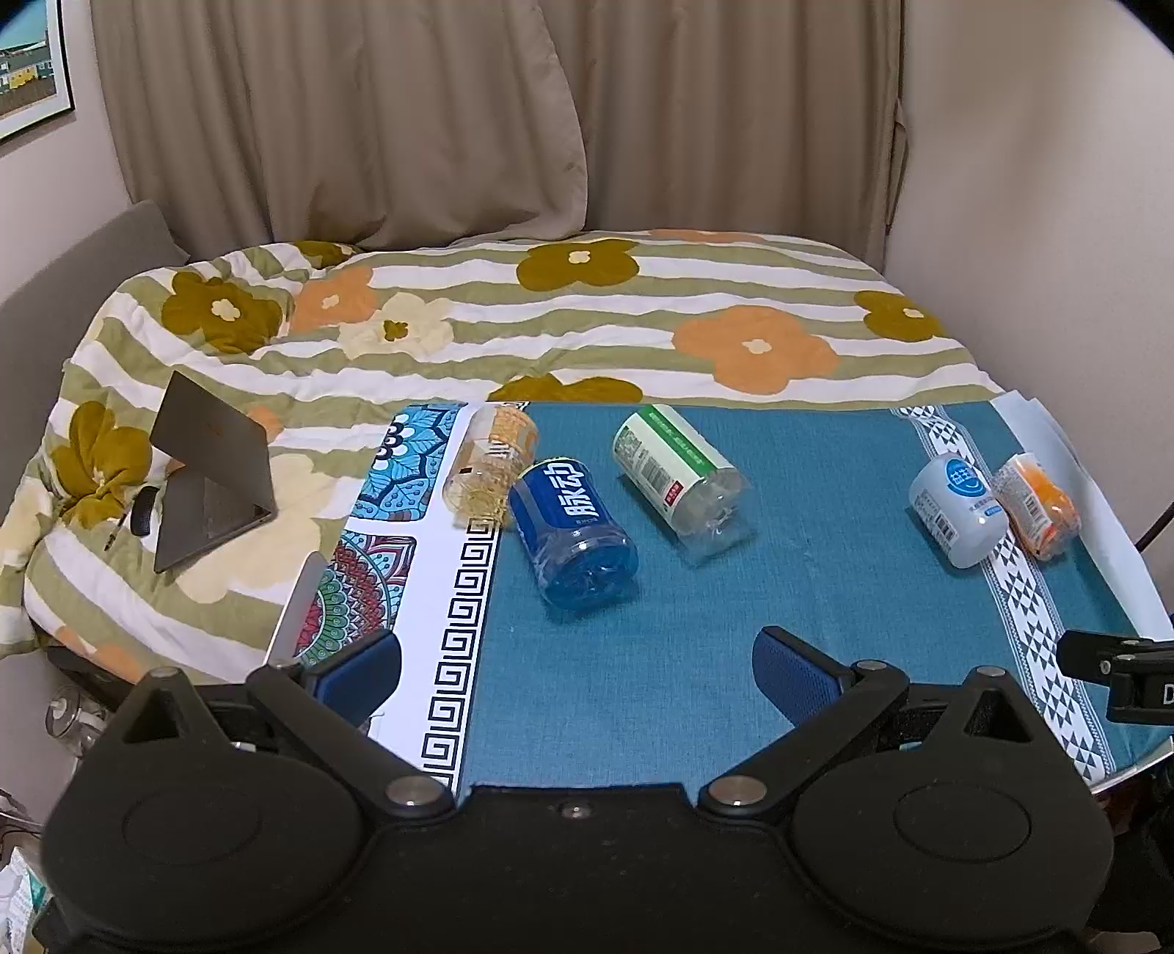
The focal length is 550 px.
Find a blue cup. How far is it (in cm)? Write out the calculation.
Position in the image: (569, 535)
Edges: (525, 552), (613, 518)
Apparent span = sqrt((613 - 525)^2 + (552 - 518)^2) = 94 px
Actual span: about 5.9 cm
Depth = focal length * actual span / apparent span = 550 * 5.9 / 94 = 34.5 cm
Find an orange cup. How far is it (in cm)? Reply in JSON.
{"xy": [1041, 505], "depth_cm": 33.2}
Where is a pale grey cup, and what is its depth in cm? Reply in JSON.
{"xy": [954, 505], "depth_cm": 33.7}
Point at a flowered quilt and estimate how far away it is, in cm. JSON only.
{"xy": [587, 315], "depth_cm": 97.9}
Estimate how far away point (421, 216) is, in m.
1.326
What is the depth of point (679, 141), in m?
1.187
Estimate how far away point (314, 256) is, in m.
1.295
